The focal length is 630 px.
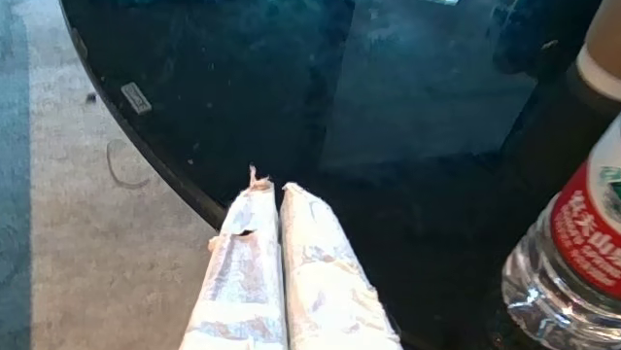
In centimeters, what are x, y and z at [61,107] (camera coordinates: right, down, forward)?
(-38.2, -10.5, 93.6)

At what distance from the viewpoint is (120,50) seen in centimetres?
40.6

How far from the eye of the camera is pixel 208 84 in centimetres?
39.6

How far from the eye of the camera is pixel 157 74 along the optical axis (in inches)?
15.61

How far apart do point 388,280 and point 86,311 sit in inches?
21.00

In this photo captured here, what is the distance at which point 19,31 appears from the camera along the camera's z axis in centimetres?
102.6

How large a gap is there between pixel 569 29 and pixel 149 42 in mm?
283

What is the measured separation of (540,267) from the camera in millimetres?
288

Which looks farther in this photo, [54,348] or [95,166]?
[95,166]

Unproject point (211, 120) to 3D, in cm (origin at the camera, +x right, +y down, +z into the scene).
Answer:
(-6.0, -3.3, 37.8)

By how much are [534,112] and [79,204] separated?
0.622 metres

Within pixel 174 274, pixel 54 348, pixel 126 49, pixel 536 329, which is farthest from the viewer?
pixel 174 274

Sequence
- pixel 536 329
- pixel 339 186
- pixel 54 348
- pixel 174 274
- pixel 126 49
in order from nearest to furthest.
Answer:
1. pixel 536 329
2. pixel 339 186
3. pixel 126 49
4. pixel 54 348
5. pixel 174 274

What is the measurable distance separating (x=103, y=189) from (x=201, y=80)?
1.682 feet

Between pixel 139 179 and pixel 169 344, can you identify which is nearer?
pixel 169 344

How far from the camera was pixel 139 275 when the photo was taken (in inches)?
30.69

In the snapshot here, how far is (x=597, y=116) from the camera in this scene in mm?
418

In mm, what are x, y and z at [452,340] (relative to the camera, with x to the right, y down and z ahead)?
(67, 80, 309)

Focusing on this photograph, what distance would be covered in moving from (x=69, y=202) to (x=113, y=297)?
16.4 cm

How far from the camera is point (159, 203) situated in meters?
0.851

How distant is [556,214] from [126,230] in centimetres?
64.4

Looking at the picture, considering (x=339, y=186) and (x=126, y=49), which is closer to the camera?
(x=339, y=186)

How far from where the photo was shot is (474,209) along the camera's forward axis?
0.360 metres
